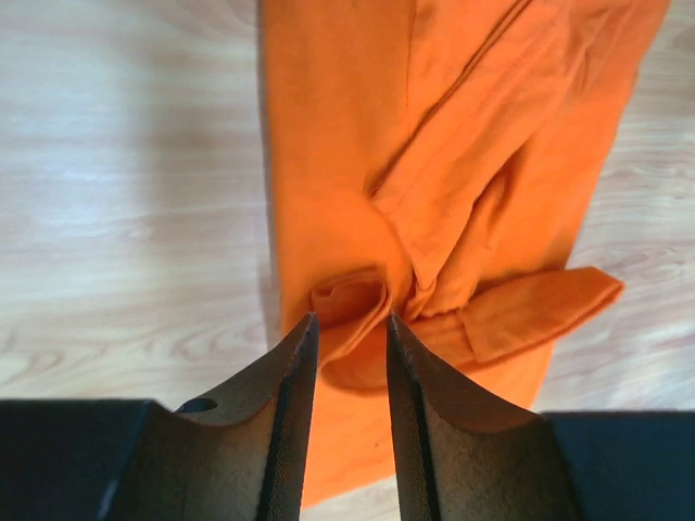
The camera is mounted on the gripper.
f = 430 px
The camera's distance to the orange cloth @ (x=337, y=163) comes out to 7.5in.
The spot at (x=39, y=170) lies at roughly 6.2in from the camera.
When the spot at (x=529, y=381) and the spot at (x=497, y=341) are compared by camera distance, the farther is the spot at (x=529, y=381).
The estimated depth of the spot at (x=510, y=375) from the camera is 12.1in.
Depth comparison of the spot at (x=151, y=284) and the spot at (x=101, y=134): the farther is the spot at (x=151, y=284).
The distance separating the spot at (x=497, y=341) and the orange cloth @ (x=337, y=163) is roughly 5.6in.
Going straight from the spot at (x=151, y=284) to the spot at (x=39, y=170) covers 2.5in.
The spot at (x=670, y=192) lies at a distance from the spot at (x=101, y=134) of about 14.3in.
